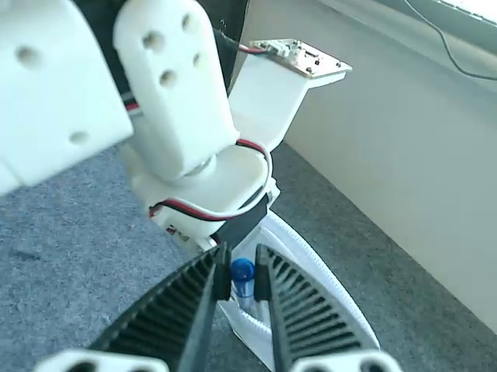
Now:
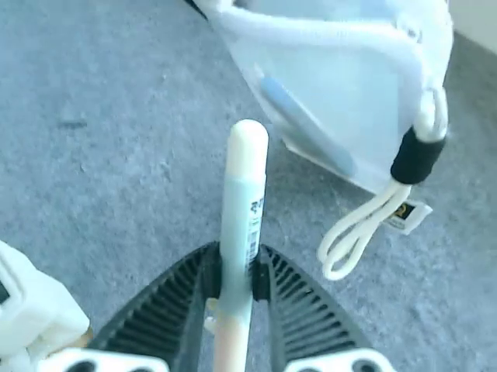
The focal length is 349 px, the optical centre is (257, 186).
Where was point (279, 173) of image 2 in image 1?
[220, 349]
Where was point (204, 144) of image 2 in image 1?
hidden
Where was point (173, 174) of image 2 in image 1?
hidden
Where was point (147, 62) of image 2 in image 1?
[120, 206]
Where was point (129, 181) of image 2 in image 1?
[63, 330]
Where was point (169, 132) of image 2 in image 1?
[121, 283]
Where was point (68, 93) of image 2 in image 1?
[32, 220]
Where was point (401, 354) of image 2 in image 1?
out of view
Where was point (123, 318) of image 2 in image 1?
on the gripper
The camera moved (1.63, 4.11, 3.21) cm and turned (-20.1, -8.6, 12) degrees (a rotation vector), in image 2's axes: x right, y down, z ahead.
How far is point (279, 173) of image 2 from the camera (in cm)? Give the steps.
In image 1: (220, 349)
Lens distortion: small
Without the rotation = (220, 349) rotated by (20.1, 8.6, -12) degrees = (293, 215)
Parallax in y = 215 - 173 = 42 px
Pixels from centre = 215 - 186 = 29 px
Depth = (focal length * move down - pixels from centre * move ahead) / parallax = (349 * 4.11 - 29 * 3.21) / 42 = (1434.39 - 93.09) / 42 = 1341.3 / 42 = 31.9 cm
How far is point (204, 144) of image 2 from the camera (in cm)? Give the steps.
In image 1: hidden, so can't triangulate
Depth: about 33.9 cm
